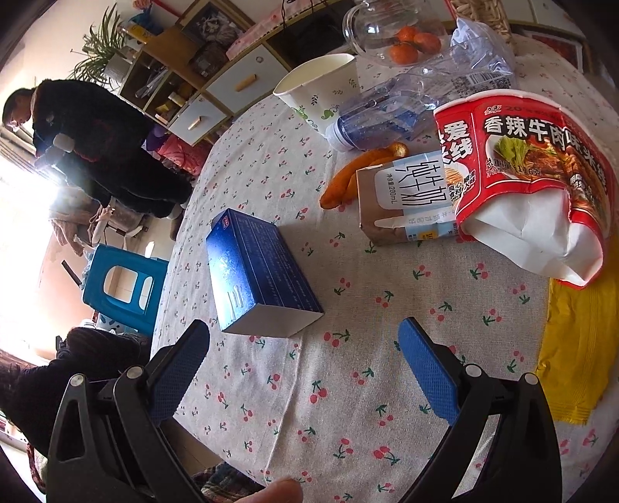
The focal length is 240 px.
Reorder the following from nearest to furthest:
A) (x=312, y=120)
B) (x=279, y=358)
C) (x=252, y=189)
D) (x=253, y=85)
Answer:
(x=279, y=358) → (x=312, y=120) → (x=252, y=189) → (x=253, y=85)

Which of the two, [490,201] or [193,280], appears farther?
[193,280]

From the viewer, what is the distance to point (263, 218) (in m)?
0.261

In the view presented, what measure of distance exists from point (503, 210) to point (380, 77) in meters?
0.285

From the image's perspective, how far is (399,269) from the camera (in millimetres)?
154

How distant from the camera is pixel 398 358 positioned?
131 millimetres

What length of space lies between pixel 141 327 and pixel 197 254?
817 mm

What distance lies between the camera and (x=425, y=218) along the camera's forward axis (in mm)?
134

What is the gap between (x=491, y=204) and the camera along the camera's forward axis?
0.076 m

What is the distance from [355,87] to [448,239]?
165 mm

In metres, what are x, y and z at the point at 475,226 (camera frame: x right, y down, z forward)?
(0.087, -0.015, 0.098)

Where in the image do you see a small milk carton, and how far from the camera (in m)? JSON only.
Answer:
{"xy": [402, 201], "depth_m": 0.142}

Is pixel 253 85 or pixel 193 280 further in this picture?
pixel 253 85

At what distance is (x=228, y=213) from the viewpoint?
0.195m

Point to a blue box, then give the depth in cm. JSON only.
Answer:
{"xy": [255, 274], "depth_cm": 15.4}

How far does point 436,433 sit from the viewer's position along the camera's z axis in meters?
0.095

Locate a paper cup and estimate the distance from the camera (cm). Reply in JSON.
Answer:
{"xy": [321, 93], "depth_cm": 17.9}

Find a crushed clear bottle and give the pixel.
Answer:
(390,112)

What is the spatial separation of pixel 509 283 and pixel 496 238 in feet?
0.135

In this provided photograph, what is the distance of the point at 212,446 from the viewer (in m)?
0.177

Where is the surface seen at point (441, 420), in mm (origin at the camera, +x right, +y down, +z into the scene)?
(80, 96, 99)

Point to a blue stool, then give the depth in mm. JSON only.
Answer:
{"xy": [123, 286], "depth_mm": 2004}

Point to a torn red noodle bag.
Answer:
(534, 182)
